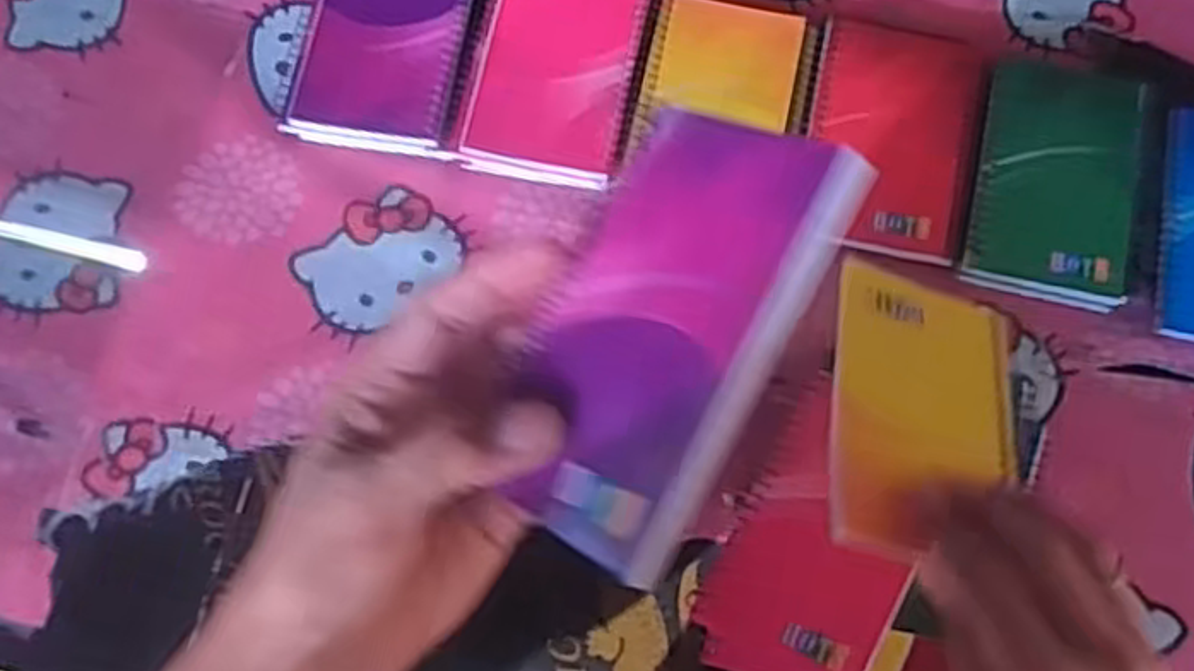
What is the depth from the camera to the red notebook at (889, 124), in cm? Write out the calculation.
Opposite edges: (910, 32), (867, 251)
True size parallel to the image plane ≈ 12.0 cm
Apparent size = sqrt((910 - 867)^2 + (251 - 32)^2) = 223 px
Focal length ≈ 1140 px
Depth = focal length * true size / apparent size = 1140 * 12.0 / 223 = 61.3 cm
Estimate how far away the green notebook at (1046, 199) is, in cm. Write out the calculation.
Opposite edges: (1080, 68), (1043, 298)
True size parallel to the image plane ≈ 12.5 cm
Apparent size = sqrt((1080 - 1043)^2 + (298 - 68)^2) = 233 px
Depth = focal length * true size / apparent size = 1140 * 12.5 / 233 = 61.2 cm
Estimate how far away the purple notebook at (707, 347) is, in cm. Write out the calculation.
Opposite edges: (807, 137), (584, 558)
True size parallel to the image plane ≈ 13.7 cm
Apparent size = sqrt((807 - 584)^2 + (558 - 137)^2) = 476 px
Depth = focal length * true size / apparent size = 1140 * 13.7 / 476 = 32.8 cm
